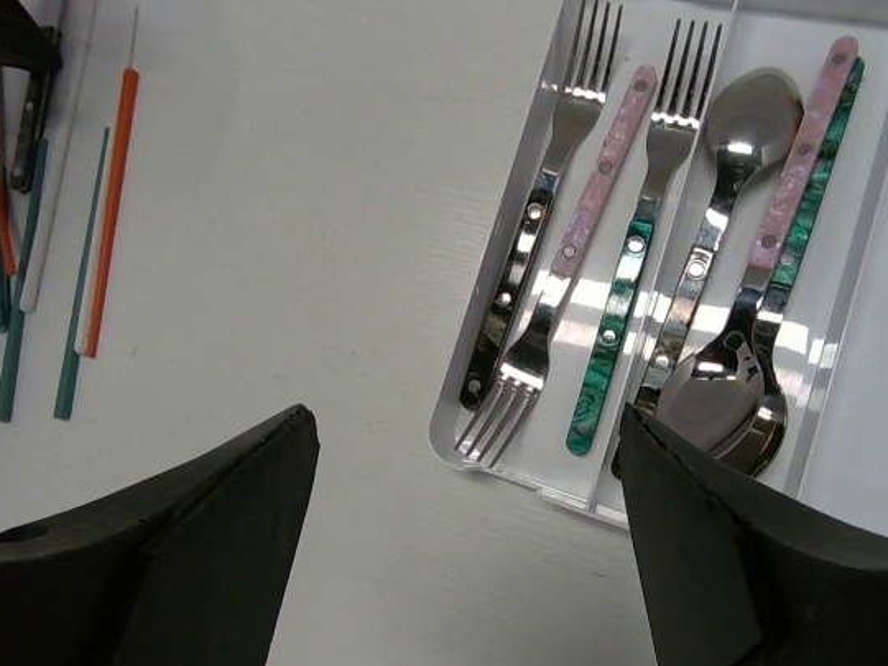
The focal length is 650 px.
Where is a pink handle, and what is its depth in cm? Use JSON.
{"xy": [834, 74], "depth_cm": 29.5}
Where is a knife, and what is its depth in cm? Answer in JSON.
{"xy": [23, 161], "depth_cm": 42.7}
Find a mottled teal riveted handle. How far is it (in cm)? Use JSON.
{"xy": [642, 227], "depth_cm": 31.1}
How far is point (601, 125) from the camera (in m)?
0.331
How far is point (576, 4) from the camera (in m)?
0.330
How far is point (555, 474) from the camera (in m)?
0.315
